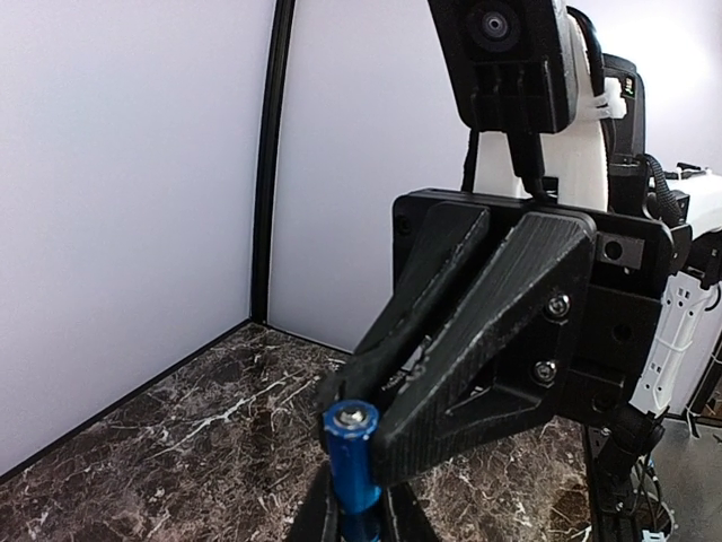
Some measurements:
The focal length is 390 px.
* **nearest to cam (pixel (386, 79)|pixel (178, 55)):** pixel (178, 55)
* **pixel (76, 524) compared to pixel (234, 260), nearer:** pixel (76, 524)
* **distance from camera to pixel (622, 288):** 10.1 cm
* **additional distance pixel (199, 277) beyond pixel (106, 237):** 21.5 cm
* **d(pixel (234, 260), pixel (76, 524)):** 59.2 cm
